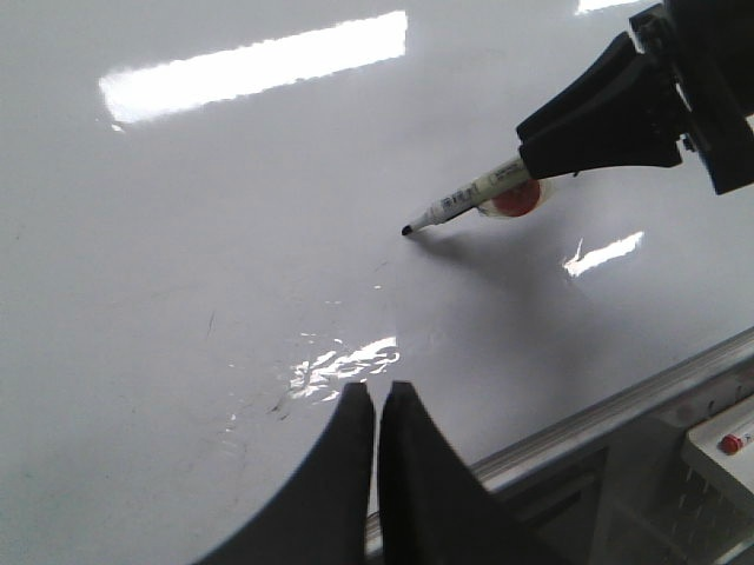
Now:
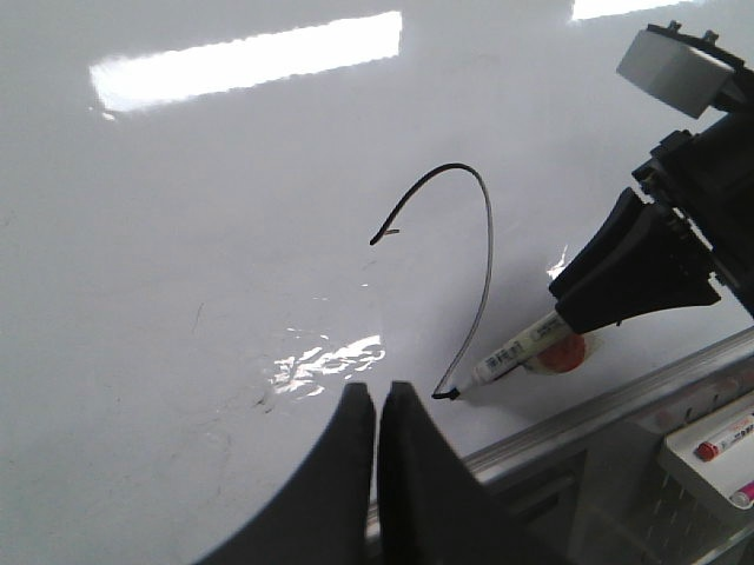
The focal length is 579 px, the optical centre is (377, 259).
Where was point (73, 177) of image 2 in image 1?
[83, 189]
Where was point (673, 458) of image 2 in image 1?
[696, 452]
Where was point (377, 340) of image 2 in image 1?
[392, 342]
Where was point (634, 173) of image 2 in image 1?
moved
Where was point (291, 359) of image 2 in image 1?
[305, 364]
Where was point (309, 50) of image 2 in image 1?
[314, 52]
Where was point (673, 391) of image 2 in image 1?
[694, 385]
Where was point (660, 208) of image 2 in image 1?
moved
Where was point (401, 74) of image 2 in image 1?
[407, 73]
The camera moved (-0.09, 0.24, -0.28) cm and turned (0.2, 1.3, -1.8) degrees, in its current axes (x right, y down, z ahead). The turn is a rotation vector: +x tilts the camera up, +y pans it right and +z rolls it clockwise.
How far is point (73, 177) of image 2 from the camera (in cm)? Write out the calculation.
In image 1: (83, 189)
Lens distortion: small
With the camera's turn undone = (83, 189) rotated by (-0.2, -1.3, 1.8) degrees = (69, 181)
Shift in x = 69 − 73 = -4 px, too small to triangulate
Depth by eye ≈ 29.7 cm
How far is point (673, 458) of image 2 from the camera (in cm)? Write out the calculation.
In image 1: (696, 452)
Lens distortion: small
With the camera's turn undone = (696, 452) rotated by (-0.2, -1.3, 1.8) degrees = (673, 462)
Shift in y = 462 − 458 = 4 px, too small to triangulate
Depth by eye ≈ 53.9 cm
